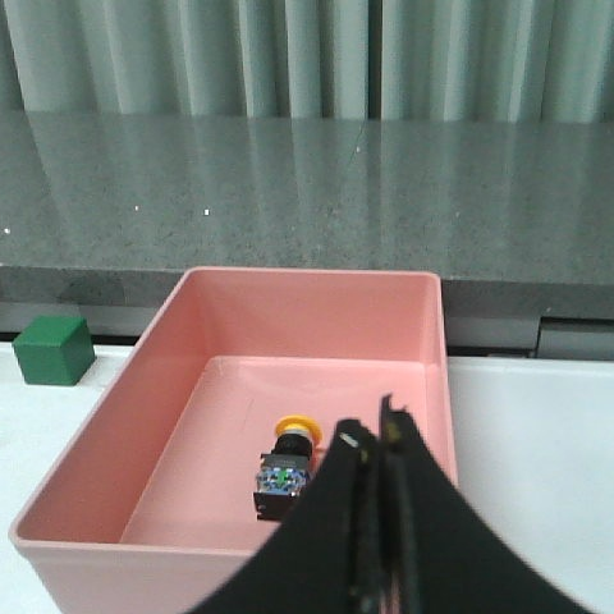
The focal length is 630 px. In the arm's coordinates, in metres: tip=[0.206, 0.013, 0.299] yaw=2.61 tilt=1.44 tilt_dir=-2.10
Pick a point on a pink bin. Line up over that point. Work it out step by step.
Pink bin: pixel (140, 521)
Where the gripper would land: below the picture
Offset right in the picture: about -0.178 m
Offset up in the picture: about 0.238 m
Picture right, in the arm's axes = (cos(yaw), sin(yaw)) = (cos(2.61), sin(2.61)) = (-0.862, 0.507)
Picture up, in the arm's axes = (-sin(yaw), cos(yaw)) = (-0.507, -0.862)
Move = offset right * picture right + offset up * picture up = -0.178 * (-0.862, 0.507) + 0.238 * (-0.507, -0.862) = (0.033, -0.295) m
Goal = tip + move = (0.206, 0.013) + (0.033, -0.295) = (0.239, -0.282) m
Length of the move = sqrt(0.033^2 + (-0.295)^2) = 0.297 m
Lined up before the move (within 0.02 m)? 0.297 >= 0.02, so no
